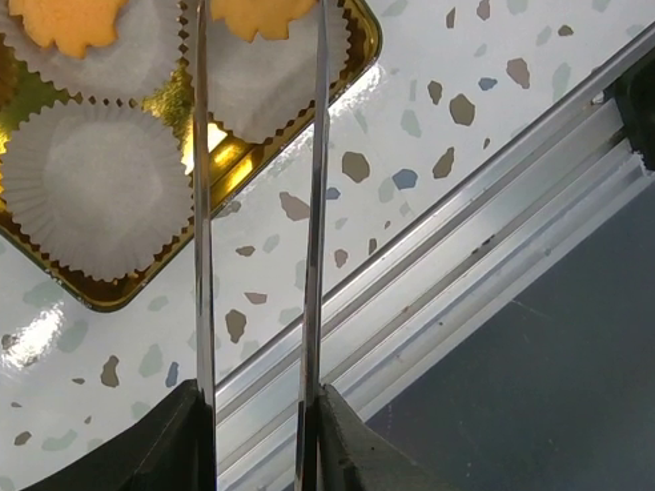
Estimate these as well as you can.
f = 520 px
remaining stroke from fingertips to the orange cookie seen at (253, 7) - 13.0 cm.
